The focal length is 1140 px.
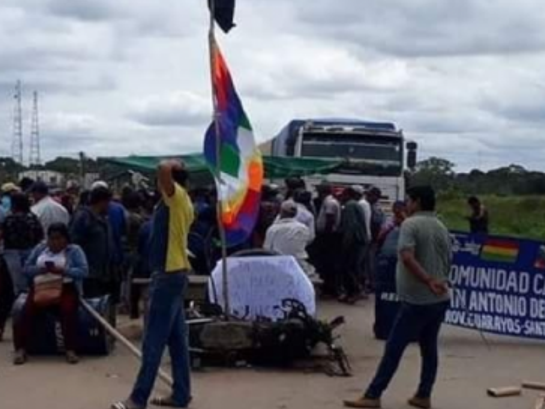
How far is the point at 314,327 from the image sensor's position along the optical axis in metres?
11.1

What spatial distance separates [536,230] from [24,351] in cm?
2472

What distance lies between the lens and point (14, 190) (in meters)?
14.0

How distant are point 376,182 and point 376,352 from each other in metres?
14.5

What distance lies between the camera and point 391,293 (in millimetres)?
13421

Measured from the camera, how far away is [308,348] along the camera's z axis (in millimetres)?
11092

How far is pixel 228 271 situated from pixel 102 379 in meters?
2.23

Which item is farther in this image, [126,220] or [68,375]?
[126,220]

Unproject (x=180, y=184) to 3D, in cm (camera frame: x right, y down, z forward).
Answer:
(-73, -16, 904)

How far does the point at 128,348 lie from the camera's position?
452 inches

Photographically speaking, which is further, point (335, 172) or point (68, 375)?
point (335, 172)

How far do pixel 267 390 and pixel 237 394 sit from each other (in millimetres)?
341

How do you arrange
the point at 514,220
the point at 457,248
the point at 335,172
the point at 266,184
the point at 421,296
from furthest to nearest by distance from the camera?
the point at 514,220 > the point at 335,172 > the point at 266,184 > the point at 457,248 > the point at 421,296

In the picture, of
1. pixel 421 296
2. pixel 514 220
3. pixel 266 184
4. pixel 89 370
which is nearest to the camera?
pixel 421 296

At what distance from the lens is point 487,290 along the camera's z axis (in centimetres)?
1359

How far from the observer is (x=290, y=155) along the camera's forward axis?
28393 millimetres

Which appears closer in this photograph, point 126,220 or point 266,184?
point 126,220

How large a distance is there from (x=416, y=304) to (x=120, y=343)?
164 inches

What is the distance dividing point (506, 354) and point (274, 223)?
3.63 metres

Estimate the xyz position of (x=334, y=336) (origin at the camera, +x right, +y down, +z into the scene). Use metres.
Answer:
(0.65, 1.40, 12.32)

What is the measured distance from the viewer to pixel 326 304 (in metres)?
17.3

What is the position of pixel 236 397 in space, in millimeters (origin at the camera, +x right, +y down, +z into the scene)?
(-302, 1610, 9538)

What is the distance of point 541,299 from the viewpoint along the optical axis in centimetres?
1351
